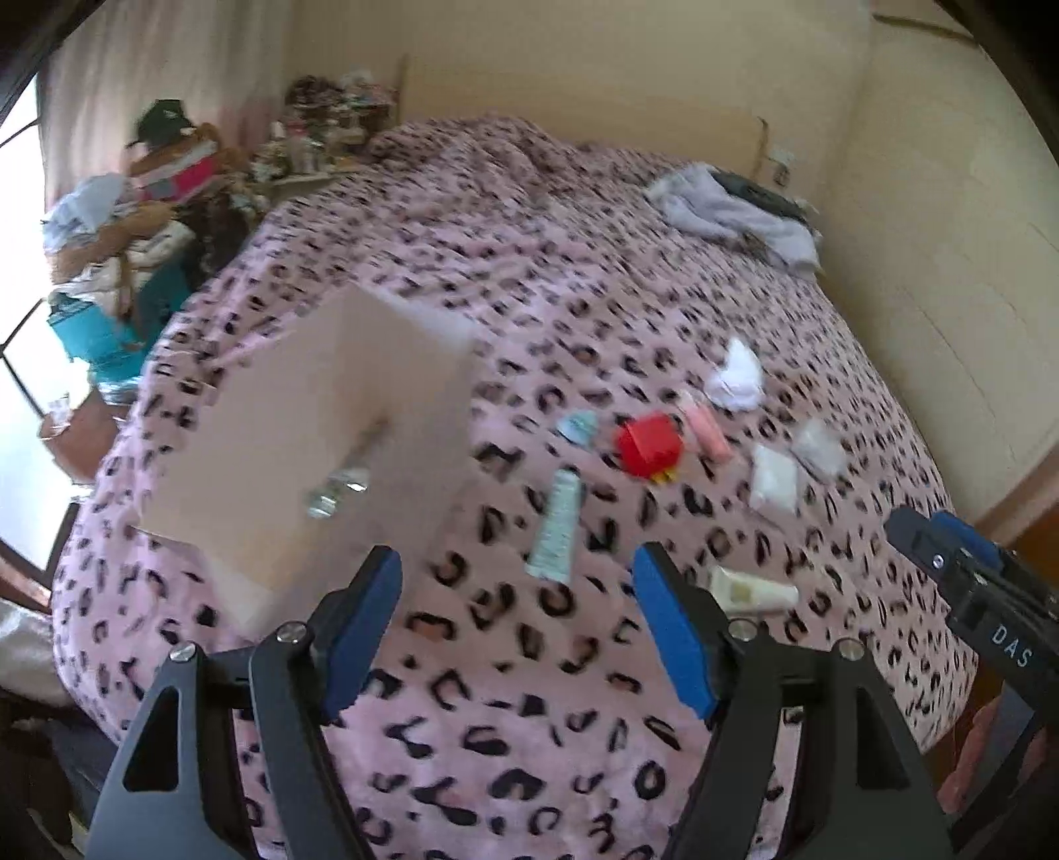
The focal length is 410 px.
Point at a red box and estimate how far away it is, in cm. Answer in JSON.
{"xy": [649, 445], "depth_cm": 39.5}
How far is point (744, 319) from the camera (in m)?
0.671
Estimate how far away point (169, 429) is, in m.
0.350
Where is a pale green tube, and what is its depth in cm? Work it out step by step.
Pixel: (558, 522)
Opposite edges: (547, 580), (566, 470)
Size in pixels = √((566 - 547)² + (580 - 470)²) = 112 px
True size ≈ 10.8 cm
Distance = focal length · true size / size in pixels = 410 · 10.8 / 112 = 39.5 cm
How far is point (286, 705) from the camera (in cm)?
5.0
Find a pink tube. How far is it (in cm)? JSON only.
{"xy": [707, 429], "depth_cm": 44.1}
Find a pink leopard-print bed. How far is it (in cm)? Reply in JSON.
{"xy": [529, 278], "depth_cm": 63.2}
